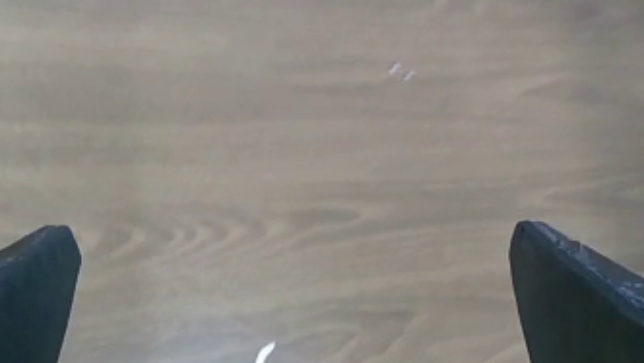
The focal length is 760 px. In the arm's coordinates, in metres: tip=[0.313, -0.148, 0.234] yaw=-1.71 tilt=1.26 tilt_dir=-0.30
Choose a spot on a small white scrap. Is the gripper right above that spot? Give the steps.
Small white scrap: at (264, 352)
Where the gripper would land: (70, 333)
Offset right in the picture ≈ 0.097 m
Offset up in the picture ≈ -0.005 m
Picture right, in the arm's axes = (cos(yaw), sin(yaw)) = (cos(-1.71), sin(-1.71)) = (-0.139, -0.990)
Picture up, in the arm's axes = (-sin(yaw), cos(yaw)) = (0.990, -0.139)
Move = offset right × picture right + offset up × picture up = 0.097 × (-0.139, -0.990) + (-0.005) × (0.990, -0.139) = (-0.018, -0.095) m
New position = tip + move = (0.313, -0.148) + (-0.018, -0.095) = (0.295, -0.243) m
Length of the move = √((-0.018)² + (-0.095)²) = 0.097 m
Lined up (within 0.02 m)? 0.097 ≥ 0.02, so no
